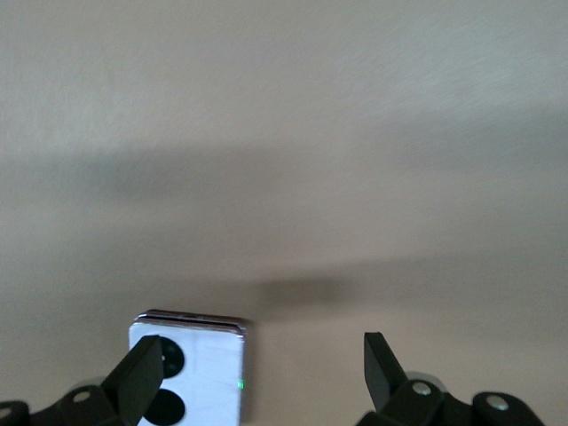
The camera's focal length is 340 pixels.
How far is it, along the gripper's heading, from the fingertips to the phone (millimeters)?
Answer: 52
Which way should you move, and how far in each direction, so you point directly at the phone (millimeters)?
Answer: left 45, down 64
